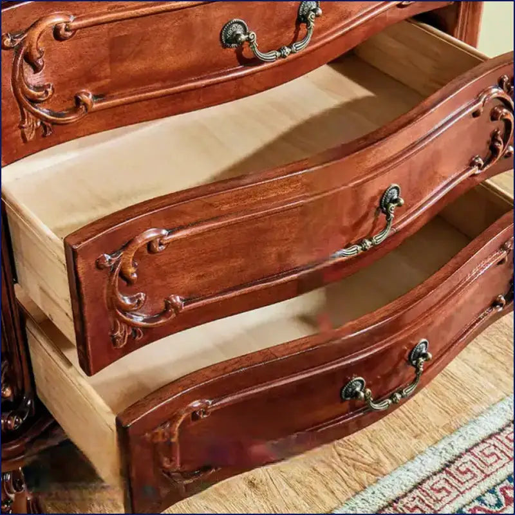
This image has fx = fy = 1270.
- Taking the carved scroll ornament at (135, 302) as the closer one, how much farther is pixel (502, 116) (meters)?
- 0.27 meters
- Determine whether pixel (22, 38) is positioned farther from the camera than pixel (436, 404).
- No
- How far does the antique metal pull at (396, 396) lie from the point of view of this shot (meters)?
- 1.60 meters
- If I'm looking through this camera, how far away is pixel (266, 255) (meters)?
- 1.42 meters
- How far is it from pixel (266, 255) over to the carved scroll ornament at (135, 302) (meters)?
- 0.16 meters
